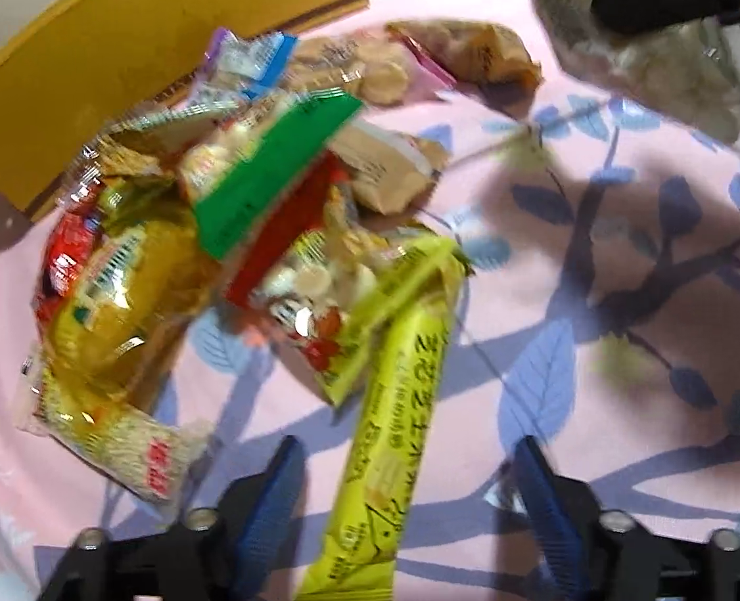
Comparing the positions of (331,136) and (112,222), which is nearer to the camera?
(331,136)

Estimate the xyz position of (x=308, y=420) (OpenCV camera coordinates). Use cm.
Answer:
(-2.3, 4.3, 14.2)

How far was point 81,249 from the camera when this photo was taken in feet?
0.556

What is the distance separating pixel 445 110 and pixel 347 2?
0.566 ft

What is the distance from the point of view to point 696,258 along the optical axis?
15.0 cm

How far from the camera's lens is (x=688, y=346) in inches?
5.21

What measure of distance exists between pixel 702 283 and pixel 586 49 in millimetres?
125

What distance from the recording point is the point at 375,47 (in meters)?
0.204

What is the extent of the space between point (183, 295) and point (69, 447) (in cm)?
8.8

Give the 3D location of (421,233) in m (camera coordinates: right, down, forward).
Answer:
(0.017, -0.022, 0.130)

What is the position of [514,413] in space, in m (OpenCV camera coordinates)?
(0.051, 0.040, 0.133)

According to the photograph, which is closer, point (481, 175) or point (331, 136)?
point (331, 136)

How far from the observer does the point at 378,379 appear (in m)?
0.122

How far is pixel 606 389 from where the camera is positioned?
0.430 feet

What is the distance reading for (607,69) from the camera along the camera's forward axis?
9.2 centimetres

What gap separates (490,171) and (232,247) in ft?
0.407

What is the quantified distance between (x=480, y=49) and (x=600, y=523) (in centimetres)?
22.6

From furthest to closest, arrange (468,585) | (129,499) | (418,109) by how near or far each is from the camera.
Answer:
(418,109) → (129,499) → (468,585)

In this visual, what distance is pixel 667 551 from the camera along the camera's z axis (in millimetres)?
54

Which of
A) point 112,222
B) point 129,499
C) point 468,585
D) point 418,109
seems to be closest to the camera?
point 468,585

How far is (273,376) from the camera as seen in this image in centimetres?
15.1

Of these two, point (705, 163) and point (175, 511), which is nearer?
point (175, 511)

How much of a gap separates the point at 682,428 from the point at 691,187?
0.459 ft
